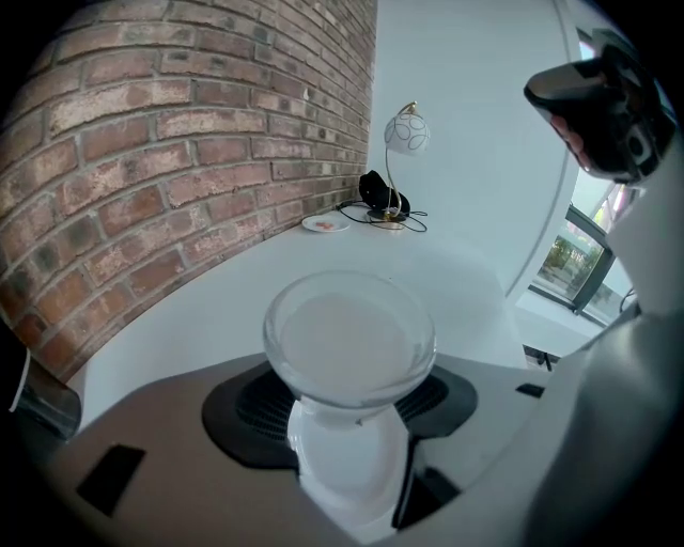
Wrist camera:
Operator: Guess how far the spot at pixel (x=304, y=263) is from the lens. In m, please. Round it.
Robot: 0.33 m
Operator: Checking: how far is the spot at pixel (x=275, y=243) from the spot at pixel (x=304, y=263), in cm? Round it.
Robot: 13 cm
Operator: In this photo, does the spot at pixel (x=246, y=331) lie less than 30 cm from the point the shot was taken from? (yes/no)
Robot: yes
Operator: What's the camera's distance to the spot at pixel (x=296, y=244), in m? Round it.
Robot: 0.40 m
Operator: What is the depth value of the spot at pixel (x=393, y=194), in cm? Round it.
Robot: 58 cm
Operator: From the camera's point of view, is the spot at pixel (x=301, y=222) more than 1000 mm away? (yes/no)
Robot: no
